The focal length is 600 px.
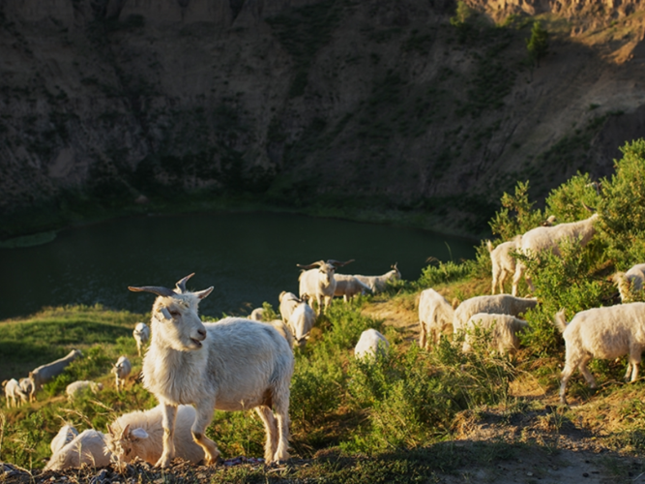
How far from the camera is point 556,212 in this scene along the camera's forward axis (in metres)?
15.3

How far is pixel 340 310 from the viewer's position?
15415 mm

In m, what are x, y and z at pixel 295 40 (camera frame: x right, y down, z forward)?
(-3.12, -23.37, 69.86)

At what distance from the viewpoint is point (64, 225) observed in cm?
5317

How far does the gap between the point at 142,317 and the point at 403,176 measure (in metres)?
33.5

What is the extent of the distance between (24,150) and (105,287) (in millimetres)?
30268

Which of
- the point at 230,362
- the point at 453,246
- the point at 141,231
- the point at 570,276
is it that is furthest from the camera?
the point at 141,231

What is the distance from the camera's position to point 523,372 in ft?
27.8

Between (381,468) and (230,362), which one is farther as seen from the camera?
(230,362)

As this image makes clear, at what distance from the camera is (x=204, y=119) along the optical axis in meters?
66.8

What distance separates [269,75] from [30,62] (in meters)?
24.6

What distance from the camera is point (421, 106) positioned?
59565mm

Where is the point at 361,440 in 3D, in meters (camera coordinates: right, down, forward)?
(0.48, 2.48, 7.50)

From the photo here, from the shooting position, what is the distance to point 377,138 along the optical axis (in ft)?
197

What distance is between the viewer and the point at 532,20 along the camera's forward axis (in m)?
58.3

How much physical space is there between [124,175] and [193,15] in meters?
23.6

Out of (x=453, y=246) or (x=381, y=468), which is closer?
(x=381, y=468)

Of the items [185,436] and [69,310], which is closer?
[185,436]

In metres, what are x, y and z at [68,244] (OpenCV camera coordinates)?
(-19.68, 0.19, 47.15)

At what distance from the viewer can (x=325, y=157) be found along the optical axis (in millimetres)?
61296

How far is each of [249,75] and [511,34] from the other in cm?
2864

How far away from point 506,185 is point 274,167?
25.3 meters

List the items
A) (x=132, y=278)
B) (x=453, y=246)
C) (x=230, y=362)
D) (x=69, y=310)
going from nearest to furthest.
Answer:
1. (x=230, y=362)
2. (x=69, y=310)
3. (x=132, y=278)
4. (x=453, y=246)
